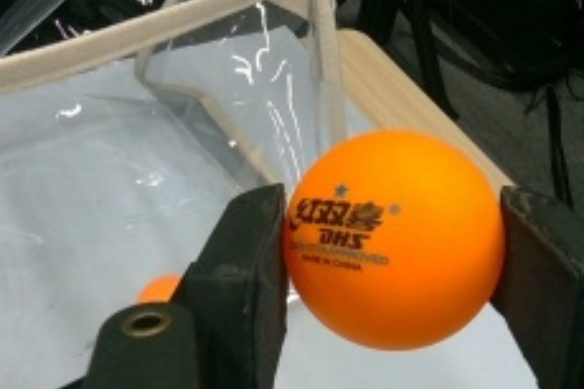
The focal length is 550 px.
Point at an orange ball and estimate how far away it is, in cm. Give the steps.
Location: (394, 240)
Endpoints: (285, 240), (504, 240)
Span in pixels = 504 - 285 = 219 px
Actual span ≈ 3.6 cm
Distance from the camera = focal length * actual span / span in pixels = 550 * 3.6 / 219 = 9.0 cm
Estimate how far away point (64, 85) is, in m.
0.442
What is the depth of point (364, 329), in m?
0.087
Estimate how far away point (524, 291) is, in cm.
8.6
